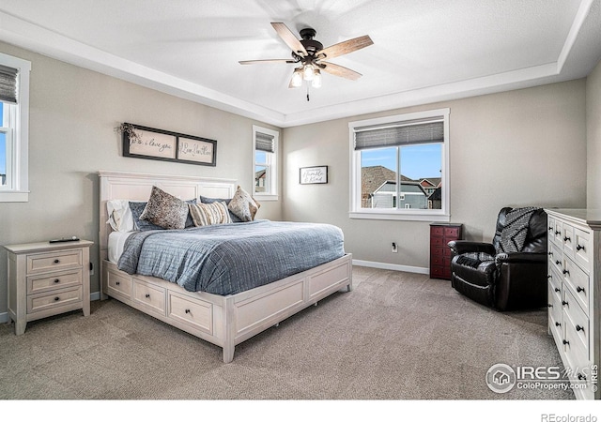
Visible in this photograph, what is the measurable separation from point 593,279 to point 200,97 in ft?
14.7

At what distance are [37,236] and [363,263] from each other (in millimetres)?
4369

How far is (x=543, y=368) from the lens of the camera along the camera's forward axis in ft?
6.73

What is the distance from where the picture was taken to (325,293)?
329 centimetres

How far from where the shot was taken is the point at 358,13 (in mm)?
2559

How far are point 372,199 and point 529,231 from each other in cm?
239

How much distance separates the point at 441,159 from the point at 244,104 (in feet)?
10.5

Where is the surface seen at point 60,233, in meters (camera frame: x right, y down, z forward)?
(-2.52, 0.23, 3.16)

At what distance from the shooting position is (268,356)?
2.20 m

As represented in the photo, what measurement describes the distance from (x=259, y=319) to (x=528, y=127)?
13.3 ft

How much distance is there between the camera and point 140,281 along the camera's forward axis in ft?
9.33

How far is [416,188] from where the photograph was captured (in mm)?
4828

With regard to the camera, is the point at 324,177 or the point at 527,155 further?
the point at 324,177

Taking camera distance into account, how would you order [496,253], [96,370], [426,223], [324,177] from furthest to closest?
[324,177] > [426,223] > [496,253] > [96,370]

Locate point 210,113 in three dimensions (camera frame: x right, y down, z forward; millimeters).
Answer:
(-1405, -1537, 4715)

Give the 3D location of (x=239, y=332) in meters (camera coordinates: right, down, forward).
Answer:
(-0.45, 0.91, 2.25)

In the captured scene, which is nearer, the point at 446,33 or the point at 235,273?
the point at 235,273

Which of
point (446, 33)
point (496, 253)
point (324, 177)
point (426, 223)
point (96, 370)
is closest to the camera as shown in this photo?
point (96, 370)

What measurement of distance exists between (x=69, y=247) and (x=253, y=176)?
3.11 meters

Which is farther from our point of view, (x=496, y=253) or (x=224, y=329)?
(x=496, y=253)

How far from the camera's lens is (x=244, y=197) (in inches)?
168

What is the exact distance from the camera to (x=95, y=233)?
11.3 ft

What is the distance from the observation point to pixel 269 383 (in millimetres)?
1879
